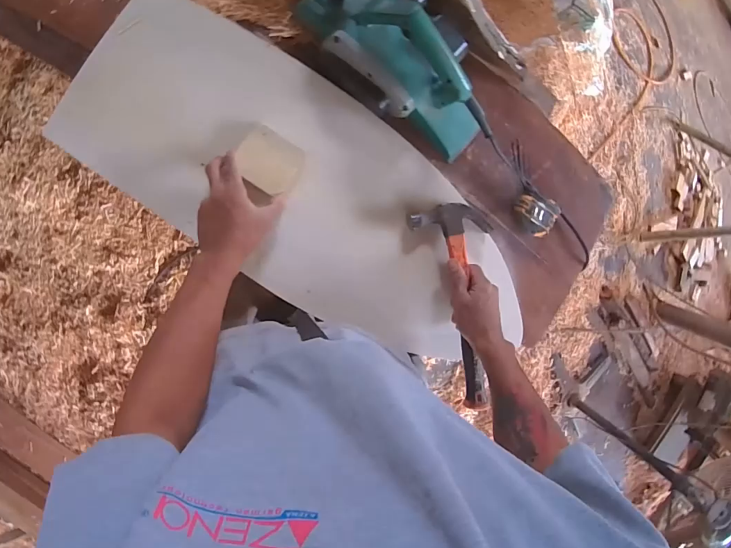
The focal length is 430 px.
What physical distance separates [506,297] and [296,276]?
0.35 m

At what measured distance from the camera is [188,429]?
0.36m

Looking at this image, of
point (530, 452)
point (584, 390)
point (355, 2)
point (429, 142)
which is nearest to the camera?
point (530, 452)

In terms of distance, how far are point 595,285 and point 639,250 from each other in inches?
11.40

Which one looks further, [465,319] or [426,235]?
[426,235]

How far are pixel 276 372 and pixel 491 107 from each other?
0.55 metres

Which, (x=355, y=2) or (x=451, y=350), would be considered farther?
(x=451, y=350)

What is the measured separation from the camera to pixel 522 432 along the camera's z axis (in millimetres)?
479

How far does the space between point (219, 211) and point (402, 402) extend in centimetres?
31.7

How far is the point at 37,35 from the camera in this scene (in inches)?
18.30

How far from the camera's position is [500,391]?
1.715 ft

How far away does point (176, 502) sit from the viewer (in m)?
0.23

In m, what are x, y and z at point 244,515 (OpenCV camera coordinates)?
(-0.070, 0.158, 0.239)

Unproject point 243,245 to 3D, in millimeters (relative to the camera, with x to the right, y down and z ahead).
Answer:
(-148, -35, 507)

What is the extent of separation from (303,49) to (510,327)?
0.55 meters

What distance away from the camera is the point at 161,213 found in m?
0.57

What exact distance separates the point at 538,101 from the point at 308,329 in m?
0.55

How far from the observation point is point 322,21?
1.764 feet

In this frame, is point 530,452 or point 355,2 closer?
point 530,452

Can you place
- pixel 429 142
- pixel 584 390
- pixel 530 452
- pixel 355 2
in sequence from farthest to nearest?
1. pixel 584 390
2. pixel 429 142
3. pixel 355 2
4. pixel 530 452

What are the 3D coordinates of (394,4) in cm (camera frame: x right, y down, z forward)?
(5.3, -33.1, 45.9)

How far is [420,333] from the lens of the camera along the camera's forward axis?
0.66 metres

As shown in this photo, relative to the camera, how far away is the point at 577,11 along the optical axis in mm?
1234
